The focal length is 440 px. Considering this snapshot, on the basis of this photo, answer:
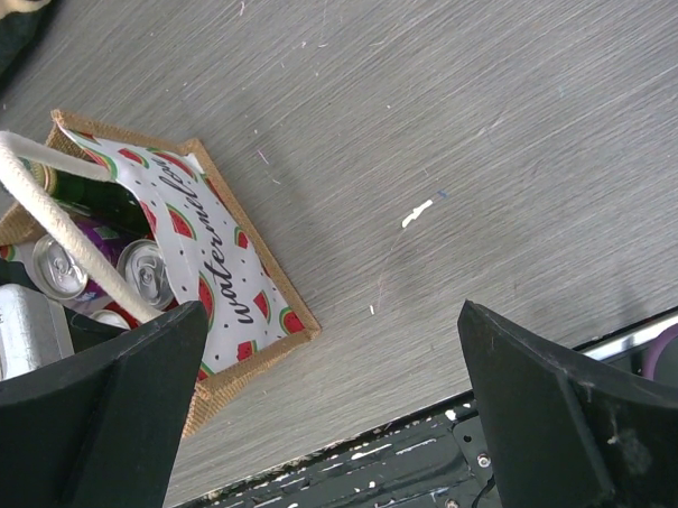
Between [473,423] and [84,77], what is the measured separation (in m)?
0.511

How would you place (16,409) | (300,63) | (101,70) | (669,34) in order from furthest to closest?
(101,70)
(300,63)
(669,34)
(16,409)

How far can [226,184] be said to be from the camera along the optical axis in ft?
1.373

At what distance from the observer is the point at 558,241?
1.102ft

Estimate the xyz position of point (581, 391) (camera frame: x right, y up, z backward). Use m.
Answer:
(0.042, -0.024, -0.075)

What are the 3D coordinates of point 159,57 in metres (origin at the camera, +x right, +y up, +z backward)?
(-0.177, 0.193, -0.433)

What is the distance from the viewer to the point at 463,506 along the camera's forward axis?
370mm

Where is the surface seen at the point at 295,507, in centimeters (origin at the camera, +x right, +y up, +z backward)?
(-4.3, -24.7, -42.3)

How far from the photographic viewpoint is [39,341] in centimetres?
14.7

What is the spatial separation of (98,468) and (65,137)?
271 millimetres

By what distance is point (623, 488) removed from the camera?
64 millimetres

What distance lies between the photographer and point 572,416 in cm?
7.7

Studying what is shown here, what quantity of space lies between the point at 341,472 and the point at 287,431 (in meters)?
0.063

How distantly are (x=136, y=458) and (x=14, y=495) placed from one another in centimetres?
3.6

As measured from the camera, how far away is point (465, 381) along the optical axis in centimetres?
36.5

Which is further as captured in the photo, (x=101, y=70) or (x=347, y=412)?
(x=101, y=70)

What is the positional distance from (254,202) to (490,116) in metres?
0.217

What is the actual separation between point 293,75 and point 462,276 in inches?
9.00

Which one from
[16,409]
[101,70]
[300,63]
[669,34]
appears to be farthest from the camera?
[101,70]

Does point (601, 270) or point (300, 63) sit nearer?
point (601, 270)

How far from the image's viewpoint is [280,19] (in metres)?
0.391

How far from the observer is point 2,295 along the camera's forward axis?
0.148m

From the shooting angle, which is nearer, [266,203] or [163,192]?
[163,192]
